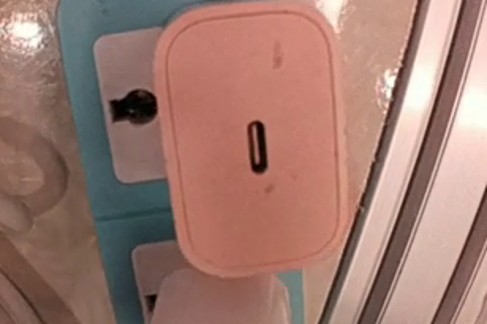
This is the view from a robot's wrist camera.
[request] The pink charger at (247, 70) width?
[reply] 2.6 centimeters
[request] From the camera, how far is the pink charger at (247, 70)?
[reply] 7.7 centimeters
[request] Along its longest axis, how long is the pink charger at (247, 70)?
[reply] 4.1 centimeters
